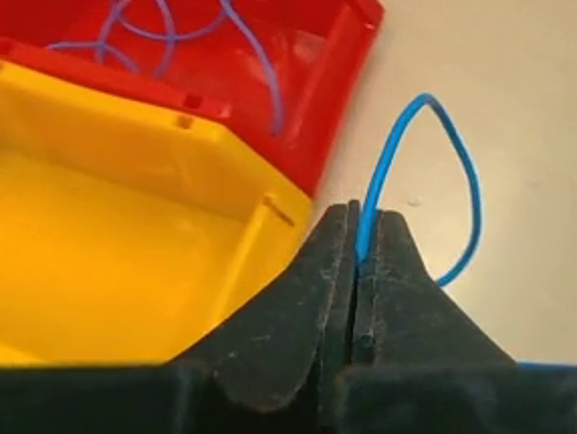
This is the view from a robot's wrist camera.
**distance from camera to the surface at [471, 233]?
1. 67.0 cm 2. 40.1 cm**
2

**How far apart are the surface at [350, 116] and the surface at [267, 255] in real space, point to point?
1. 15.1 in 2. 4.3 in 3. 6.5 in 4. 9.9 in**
2

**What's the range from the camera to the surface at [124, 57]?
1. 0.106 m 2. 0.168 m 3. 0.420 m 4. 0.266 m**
3

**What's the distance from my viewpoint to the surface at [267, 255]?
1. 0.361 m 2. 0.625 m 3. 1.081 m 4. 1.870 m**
1

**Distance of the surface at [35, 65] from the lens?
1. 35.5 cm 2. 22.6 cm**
1

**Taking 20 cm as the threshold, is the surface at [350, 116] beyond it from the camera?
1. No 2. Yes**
2

